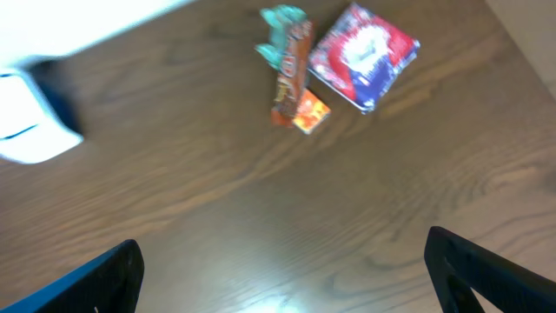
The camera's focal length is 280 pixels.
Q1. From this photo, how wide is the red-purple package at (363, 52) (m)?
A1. roughly 0.12m

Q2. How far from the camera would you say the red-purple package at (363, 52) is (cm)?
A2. 42cm, roughly.

